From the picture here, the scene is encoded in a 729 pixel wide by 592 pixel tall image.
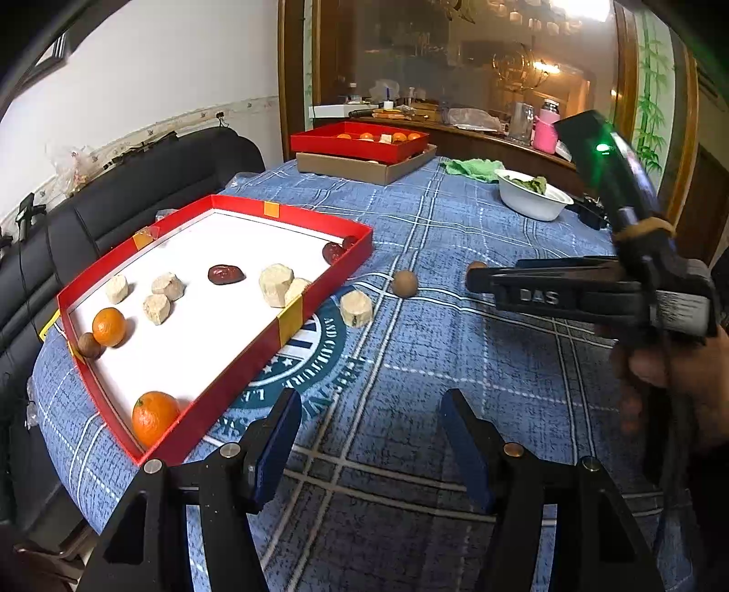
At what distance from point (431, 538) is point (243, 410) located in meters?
0.12

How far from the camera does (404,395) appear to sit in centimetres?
16.1

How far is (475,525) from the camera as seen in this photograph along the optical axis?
0.10 meters

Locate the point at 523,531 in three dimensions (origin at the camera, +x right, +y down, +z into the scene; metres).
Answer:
(0.035, 0.046, 0.042)

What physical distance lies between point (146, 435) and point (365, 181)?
475 millimetres

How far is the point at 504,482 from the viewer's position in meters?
0.06

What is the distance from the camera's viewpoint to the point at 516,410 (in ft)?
0.49

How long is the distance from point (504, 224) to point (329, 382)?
13.11 inches

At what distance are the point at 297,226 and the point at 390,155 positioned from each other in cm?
25.9

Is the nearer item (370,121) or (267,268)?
(267,268)

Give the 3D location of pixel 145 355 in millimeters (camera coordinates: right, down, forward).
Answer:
(-166, 24, 161)

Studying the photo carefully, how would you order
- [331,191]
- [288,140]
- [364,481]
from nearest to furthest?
1. [364,481]
2. [331,191]
3. [288,140]

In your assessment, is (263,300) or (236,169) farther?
(236,169)

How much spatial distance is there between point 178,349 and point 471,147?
0.93 metres

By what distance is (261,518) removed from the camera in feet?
0.34

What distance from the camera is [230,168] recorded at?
1026 millimetres

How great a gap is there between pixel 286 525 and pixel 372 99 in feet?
4.56

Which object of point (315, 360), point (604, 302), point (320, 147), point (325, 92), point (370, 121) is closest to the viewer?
point (604, 302)

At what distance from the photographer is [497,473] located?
6.5cm

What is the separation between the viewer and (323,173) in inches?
18.75

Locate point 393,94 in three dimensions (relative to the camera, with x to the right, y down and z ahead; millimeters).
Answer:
(114, -953, 877)

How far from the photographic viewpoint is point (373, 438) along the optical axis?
141mm
